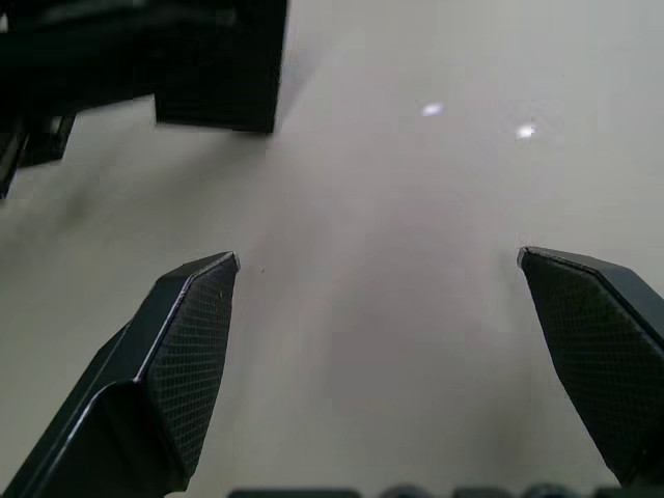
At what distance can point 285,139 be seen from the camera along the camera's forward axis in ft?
0.570

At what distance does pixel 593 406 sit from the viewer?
0.073m

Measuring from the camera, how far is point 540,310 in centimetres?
9.4

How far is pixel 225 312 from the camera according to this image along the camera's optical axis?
0.309ft

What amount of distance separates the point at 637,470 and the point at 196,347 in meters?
0.075

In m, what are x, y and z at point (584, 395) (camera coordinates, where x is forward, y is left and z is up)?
(0.075, -0.048, -0.027)

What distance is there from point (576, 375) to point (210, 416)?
71 millimetres

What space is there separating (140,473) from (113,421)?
0.011 metres

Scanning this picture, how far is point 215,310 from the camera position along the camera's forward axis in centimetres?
8.7

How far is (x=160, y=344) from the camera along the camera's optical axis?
6.2 centimetres

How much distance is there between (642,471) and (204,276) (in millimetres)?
81

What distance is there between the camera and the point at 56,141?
0.458 ft

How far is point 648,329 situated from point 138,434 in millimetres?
79

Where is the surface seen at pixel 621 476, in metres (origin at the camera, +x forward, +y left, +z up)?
(0.066, -0.047, -0.037)

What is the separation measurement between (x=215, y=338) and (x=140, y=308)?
1.9 centimetres

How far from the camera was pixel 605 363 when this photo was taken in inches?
2.73

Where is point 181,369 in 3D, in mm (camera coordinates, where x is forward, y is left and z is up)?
(68, 24, -20)

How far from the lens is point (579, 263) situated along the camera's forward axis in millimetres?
81
